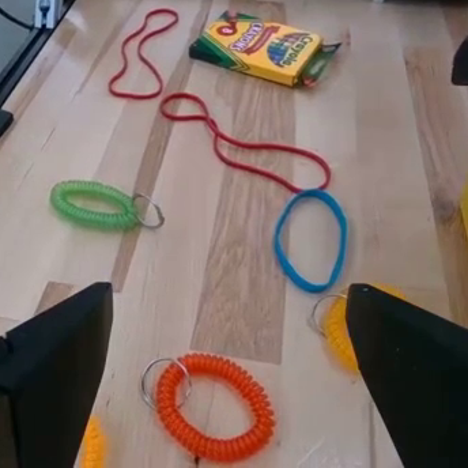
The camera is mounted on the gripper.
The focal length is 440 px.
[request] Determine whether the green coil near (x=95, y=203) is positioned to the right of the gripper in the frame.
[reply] No
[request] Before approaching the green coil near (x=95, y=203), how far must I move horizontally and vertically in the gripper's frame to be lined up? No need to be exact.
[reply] Left 7cm, down 3cm.
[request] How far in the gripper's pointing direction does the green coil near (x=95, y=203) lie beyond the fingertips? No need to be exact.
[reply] 18cm.
